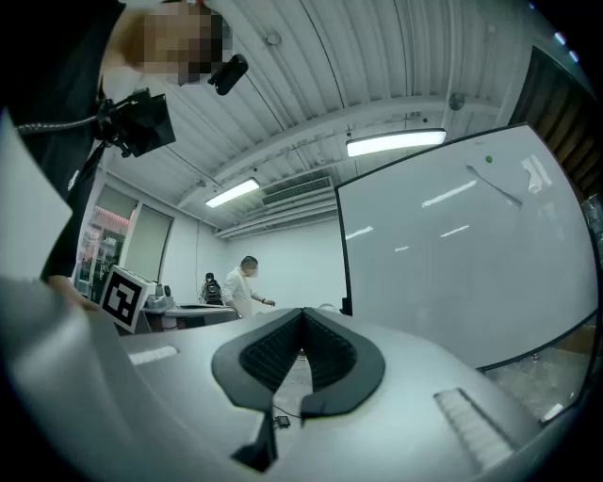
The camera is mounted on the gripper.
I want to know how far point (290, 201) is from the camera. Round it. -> 2.5 m
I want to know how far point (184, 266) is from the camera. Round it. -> 2.6 m
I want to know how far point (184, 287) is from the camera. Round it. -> 2.5 m
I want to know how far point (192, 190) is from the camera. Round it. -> 2.1 m
